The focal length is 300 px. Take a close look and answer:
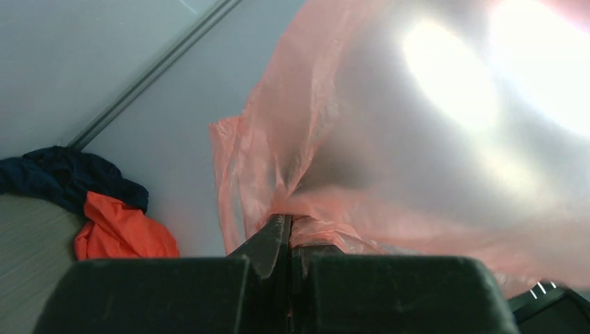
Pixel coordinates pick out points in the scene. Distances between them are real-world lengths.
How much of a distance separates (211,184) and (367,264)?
907 millimetres

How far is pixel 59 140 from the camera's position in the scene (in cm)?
82.4

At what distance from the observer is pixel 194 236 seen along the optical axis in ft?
3.090

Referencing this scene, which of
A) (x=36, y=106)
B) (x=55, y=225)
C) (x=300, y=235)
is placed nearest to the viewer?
(x=300, y=235)

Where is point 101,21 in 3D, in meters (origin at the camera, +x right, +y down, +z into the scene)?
(-0.364, -0.278, 0.561)

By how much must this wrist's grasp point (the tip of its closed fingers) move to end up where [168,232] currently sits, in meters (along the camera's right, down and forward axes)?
(-0.390, 0.177, 0.779)

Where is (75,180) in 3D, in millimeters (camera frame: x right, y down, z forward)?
(-578, 30, 785)

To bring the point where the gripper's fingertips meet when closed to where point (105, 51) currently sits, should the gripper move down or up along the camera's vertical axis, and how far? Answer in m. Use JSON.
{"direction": "up", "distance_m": 0.272}

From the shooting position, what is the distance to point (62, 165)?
78.4 cm

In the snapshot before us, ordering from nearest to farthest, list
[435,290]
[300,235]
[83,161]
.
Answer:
[435,290] < [300,235] < [83,161]

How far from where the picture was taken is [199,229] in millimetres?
936

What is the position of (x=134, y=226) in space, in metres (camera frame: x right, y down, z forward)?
(-0.436, 0.156, 0.813)

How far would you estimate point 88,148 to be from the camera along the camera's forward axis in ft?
2.951

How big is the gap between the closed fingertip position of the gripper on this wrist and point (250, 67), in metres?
0.747

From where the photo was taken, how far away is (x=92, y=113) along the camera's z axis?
32.35 inches

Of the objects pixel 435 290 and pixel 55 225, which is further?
pixel 55 225

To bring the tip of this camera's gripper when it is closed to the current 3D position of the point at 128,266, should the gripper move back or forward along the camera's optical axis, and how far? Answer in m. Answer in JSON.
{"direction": "back", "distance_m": 0.116}

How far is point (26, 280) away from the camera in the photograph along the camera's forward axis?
0.598 meters

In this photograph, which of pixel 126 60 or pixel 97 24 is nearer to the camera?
pixel 97 24

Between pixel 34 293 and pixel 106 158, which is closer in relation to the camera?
pixel 34 293

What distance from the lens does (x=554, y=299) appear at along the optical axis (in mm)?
3792

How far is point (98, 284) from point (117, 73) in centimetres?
86.3

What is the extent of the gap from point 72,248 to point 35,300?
5.75 inches

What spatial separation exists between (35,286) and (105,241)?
167 mm

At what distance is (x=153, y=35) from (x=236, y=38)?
0.206m

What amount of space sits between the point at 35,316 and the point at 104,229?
23.3cm

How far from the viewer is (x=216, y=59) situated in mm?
823
